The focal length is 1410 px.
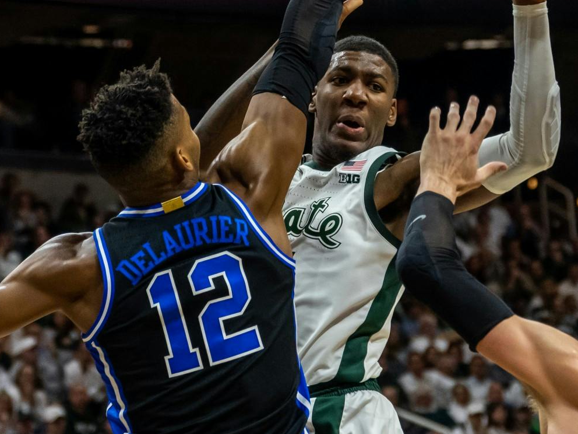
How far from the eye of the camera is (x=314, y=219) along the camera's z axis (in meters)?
5.07

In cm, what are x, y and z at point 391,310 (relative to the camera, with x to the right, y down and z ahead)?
(37, 34, 508)

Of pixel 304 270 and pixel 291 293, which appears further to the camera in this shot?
pixel 304 270

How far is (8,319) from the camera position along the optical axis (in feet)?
12.0

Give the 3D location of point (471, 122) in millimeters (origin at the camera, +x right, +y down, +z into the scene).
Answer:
(505, -260, 3886)

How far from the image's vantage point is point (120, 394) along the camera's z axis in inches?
151

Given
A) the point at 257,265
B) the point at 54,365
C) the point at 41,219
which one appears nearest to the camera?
the point at 257,265

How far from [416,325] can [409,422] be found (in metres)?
1.94

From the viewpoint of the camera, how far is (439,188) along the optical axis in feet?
12.5

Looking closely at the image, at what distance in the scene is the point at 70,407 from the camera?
1210cm

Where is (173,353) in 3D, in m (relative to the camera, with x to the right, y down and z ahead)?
(-0.30, 0.36, 3.73)

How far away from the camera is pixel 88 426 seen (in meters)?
12.1

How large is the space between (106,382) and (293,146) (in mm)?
850

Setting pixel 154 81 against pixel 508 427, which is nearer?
pixel 154 81

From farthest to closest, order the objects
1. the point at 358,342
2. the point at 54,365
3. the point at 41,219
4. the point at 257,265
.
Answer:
the point at 41,219 → the point at 54,365 → the point at 358,342 → the point at 257,265

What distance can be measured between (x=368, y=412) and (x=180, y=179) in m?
1.48

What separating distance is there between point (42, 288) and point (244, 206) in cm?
59

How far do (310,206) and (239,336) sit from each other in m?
1.42

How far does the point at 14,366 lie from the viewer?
12767mm

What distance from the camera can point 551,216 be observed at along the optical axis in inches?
818

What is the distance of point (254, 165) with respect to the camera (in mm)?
3931

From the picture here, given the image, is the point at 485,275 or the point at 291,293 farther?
the point at 485,275

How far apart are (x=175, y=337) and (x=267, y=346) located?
26cm
